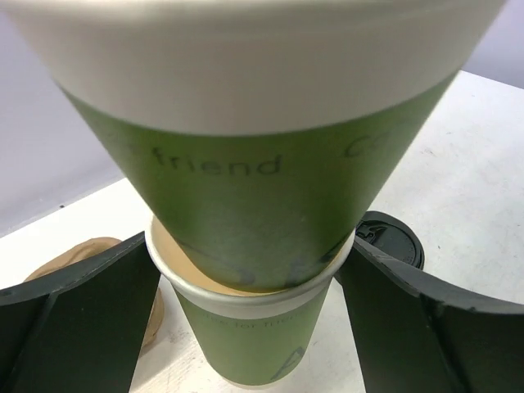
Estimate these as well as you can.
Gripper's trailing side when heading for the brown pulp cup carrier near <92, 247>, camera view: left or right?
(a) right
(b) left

a

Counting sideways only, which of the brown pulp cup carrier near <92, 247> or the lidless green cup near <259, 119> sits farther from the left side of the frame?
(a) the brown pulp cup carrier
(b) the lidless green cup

b

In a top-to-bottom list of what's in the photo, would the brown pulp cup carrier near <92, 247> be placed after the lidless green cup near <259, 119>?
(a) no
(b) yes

b

